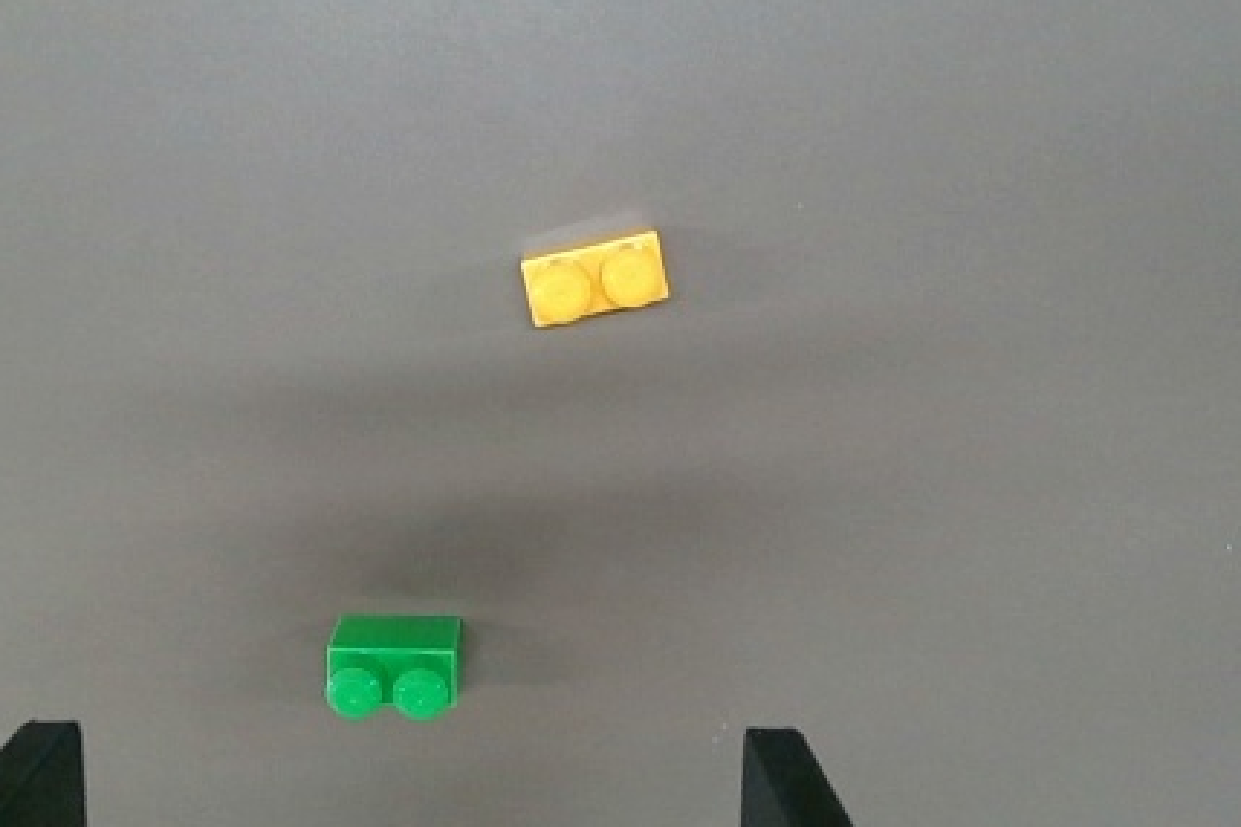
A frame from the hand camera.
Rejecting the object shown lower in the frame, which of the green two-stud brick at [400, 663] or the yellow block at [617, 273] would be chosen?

The yellow block

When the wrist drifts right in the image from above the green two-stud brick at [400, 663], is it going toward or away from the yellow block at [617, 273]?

Toward

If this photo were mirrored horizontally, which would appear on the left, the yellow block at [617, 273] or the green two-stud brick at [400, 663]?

The yellow block

